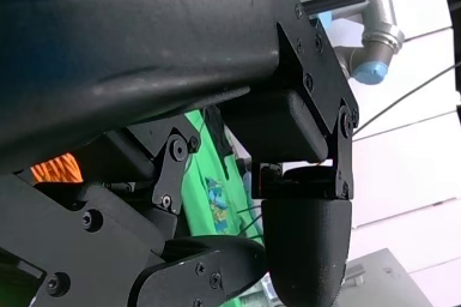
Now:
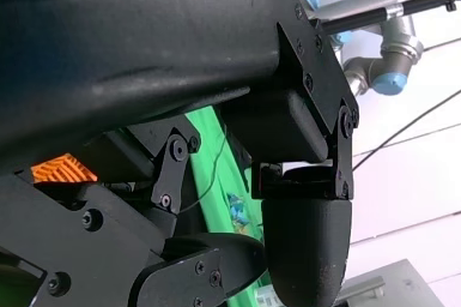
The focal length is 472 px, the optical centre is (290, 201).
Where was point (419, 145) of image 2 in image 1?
[400, 136]
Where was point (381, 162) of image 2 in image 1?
[361, 153]
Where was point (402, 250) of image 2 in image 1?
[383, 239]
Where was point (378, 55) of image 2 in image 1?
[360, 44]
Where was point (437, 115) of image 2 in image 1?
[418, 106]
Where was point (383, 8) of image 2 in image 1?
out of view
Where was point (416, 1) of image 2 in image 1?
out of view
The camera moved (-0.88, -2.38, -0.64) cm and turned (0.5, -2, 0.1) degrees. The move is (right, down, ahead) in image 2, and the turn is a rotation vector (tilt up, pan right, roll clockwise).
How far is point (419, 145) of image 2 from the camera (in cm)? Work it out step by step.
In image 1: (400, 136)
Lens distortion: small
Without the rotation = (400, 136) rotated by (-0.5, 2, -0.1) degrees = (417, 139)
Parallax in y = 139 - 145 = -6 px, too small to triangulate
Estimated depth ≈ 202.8 cm
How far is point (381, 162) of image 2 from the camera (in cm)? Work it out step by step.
In image 1: (361, 153)
Lens distortion: small
Without the rotation = (361, 153) rotated by (-0.5, 2, -0.1) degrees = (378, 157)
Parallax in y = 157 - 162 = -5 px, too small to triangulate
Estimated depth ≈ 203.2 cm
